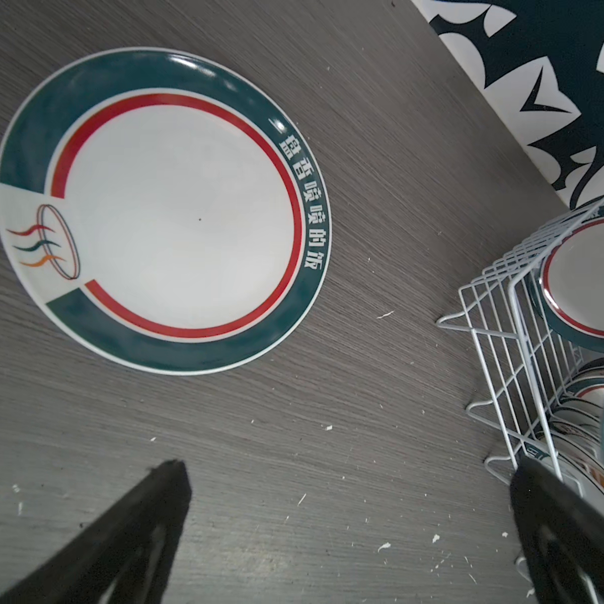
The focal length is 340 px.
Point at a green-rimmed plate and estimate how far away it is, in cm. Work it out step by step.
Position in the image: (164, 210)
Endpoints: (53, 321), (272, 101)
Size in pixels = sqrt((272 - 53)**2 + (321 - 101)**2) = 310 px
Physical size ~ 19.0 cm
Depth = focal length * physical size / size in pixels = 340 * 19.0 / 310 = 20.8 cm
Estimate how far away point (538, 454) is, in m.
0.442
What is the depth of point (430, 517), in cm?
36.7
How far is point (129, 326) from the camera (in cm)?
20.1
